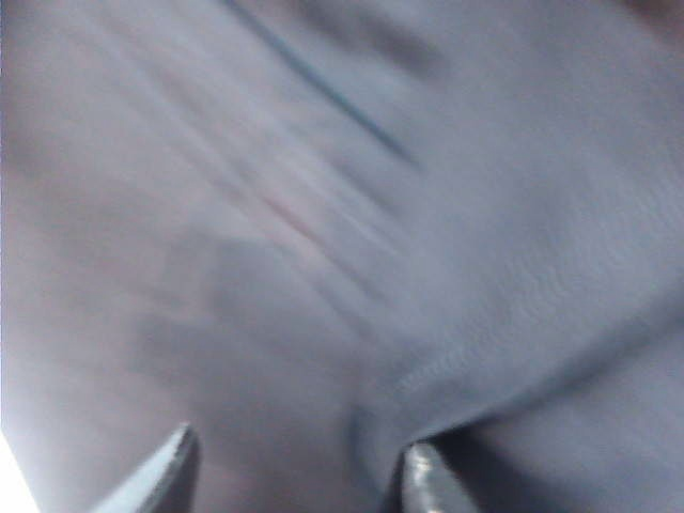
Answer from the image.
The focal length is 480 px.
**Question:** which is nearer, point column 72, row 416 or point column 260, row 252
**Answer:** Point column 260, row 252 is in front.

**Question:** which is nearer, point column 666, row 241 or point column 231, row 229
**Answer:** Point column 666, row 241 is in front.

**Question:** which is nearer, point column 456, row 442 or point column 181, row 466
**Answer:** Point column 181, row 466 is in front.

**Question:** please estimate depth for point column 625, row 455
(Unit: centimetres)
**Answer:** Estimated at 10.8 centimeters.

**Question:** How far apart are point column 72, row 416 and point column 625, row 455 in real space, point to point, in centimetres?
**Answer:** Looks like 18.2 centimeters.

